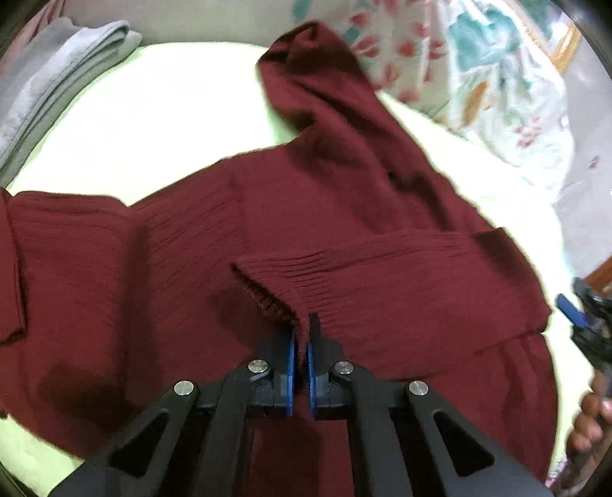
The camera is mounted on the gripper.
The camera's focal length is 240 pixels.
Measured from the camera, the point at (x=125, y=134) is 154 mm away.
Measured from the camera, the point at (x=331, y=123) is 182 mm away.
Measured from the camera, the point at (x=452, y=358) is 156 mm away.
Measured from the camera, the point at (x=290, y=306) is 104 mm away.
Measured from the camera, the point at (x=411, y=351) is 146 mm away.
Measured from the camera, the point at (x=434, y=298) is 170 mm away.
